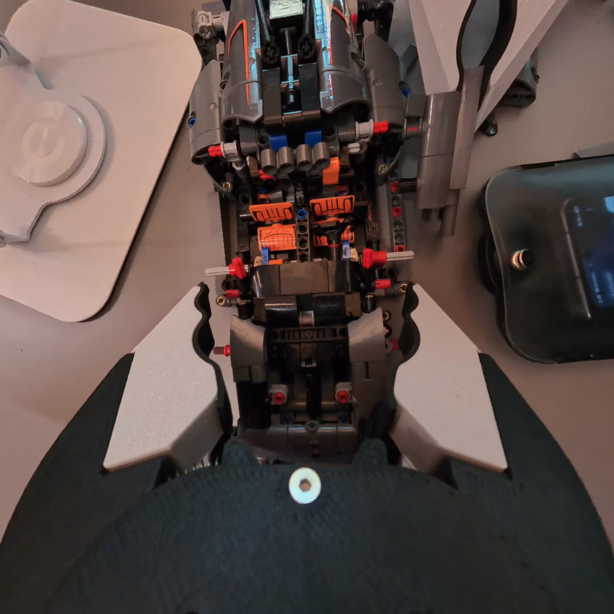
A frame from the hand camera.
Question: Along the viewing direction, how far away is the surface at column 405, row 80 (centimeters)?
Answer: 12.9 cm

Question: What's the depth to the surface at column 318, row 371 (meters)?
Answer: 0.133 m

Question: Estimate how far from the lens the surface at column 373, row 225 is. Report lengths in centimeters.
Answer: 15.4 cm

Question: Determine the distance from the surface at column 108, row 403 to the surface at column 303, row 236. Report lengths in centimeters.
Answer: 10.5 cm

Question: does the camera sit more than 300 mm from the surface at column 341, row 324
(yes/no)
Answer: no

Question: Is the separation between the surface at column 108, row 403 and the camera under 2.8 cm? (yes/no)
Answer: no

